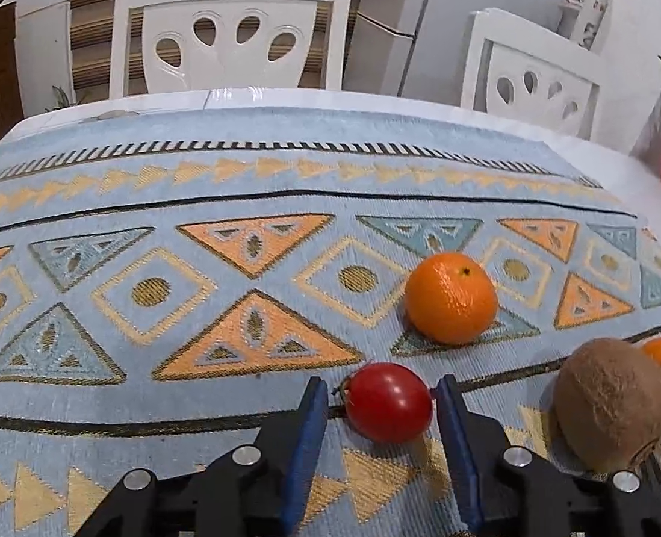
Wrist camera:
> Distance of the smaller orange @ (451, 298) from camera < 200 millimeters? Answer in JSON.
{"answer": true}
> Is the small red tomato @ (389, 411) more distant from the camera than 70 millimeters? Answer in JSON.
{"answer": true}
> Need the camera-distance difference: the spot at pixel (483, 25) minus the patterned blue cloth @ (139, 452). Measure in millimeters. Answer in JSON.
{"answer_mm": 367}
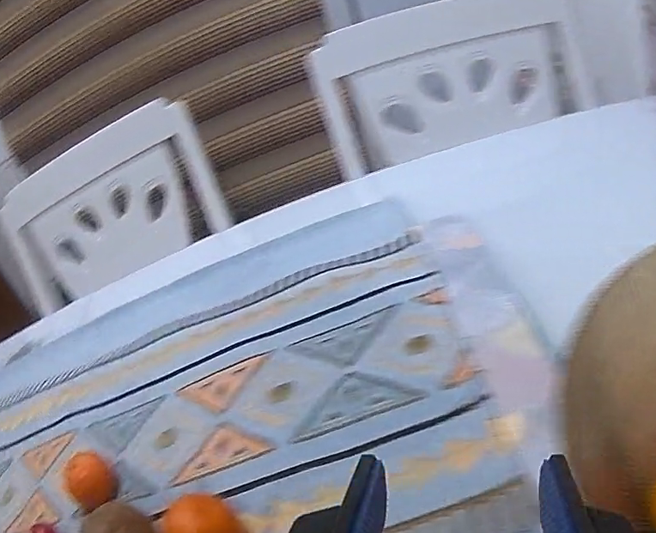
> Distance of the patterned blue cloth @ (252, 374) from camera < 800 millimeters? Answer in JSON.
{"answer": true}
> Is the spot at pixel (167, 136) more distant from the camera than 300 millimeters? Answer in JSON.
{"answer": true}
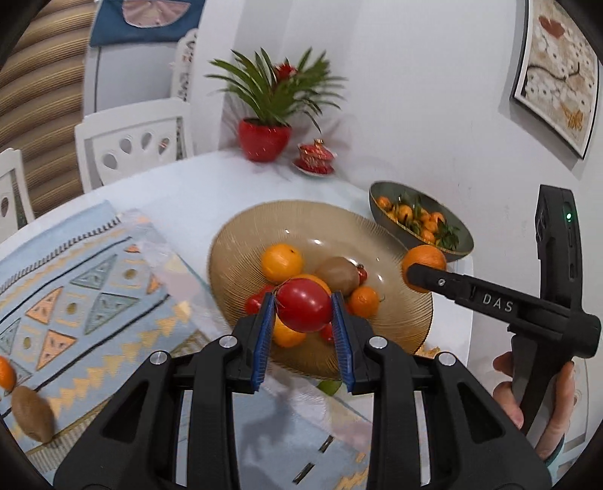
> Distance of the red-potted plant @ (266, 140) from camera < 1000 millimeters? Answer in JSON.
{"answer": true}
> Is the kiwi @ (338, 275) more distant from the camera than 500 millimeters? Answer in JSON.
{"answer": false}
